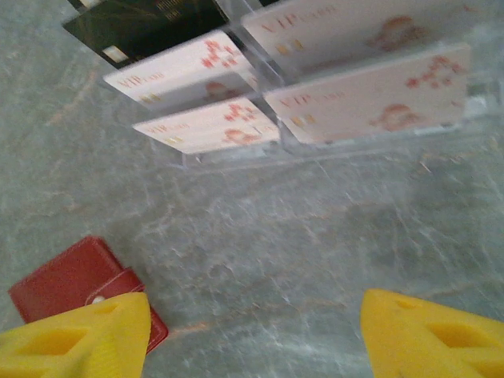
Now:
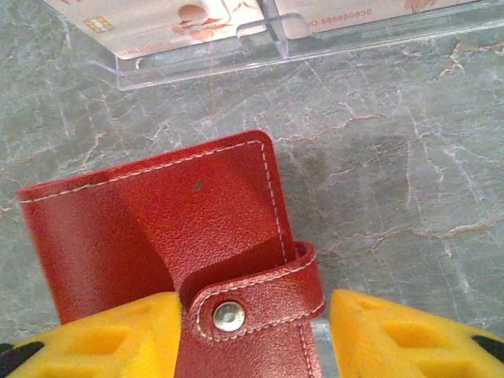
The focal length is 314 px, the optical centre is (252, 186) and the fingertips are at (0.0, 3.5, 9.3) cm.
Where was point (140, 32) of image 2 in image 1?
[200, 143]
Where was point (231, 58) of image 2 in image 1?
[263, 157]
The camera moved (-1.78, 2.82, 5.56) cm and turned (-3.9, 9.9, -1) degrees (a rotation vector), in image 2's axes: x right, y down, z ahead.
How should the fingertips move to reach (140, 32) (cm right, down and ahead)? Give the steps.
Same point in image 1: (200, 143)
Lens distortion: small
With the camera's turn undone = (200, 143) rotated by (3.9, -9.9, 1) degrees = (142, 117)
Disparity in y = 117 − 32 = 85 px
Pixels from centre = 117 − 186 = -69 px
Depth = (focal length × move down − pixels from centre × move ahead) / disparity = (314 × 2.82 − (-69) × 5.56) / 85 = (885.48 − (-383.64)) / 85 = 1269.12 / 85 = 14.9 cm
Right of the camera = (x − centre x) × depth / focal length = (140 − 252) × 14.9 / 314 = -5.3 cm
Down from the camera = (y − centre y) × depth / focal length = (32 − 186) × 14.9 / 314 = -7.3 cm
Offset = (right, down, depth) − fingertips = (-5.3, -7.3, 14.9) − (0.0, 3.5, 9.3) = (-5.3, -10.8, 5.6) cm
Would the fingertips close on that exact spot? no
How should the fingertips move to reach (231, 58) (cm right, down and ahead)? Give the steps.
Same point in image 1: (263, 157)
Lens distortion: small
With the camera's turn undone = (263, 157) rotated by (3.9, -9.9, 1) degrees = (209, 135)
Disparity in y = 135 − 58 = 77 px
Pixels from centre = 135 − 186 = -51 px
Depth = (focal length × move down − pixels from centre × move ahead) / disparity = (314 × 2.82 − (-51) × 5.56) / 77 = (885.48 − (-283.56)) / 77 = 1169.04 / 77 = 15.2 cm
Right of the camera = (x − centre x) × depth / focal length = (231 − 252) × 15.2 / 314 = -1.0 cm
Down from the camera = (y − centre y) × depth / focal length = (58 − 186) × 15.2 / 314 = -6.2 cm
Offset = (right, down, depth) − fingertips = (-1.0, -6.2, 15.2) − (0.0, 3.5, 9.3) = (-1.0, -9.7, 5.9) cm
Would the fingertips close on that exact spot? no
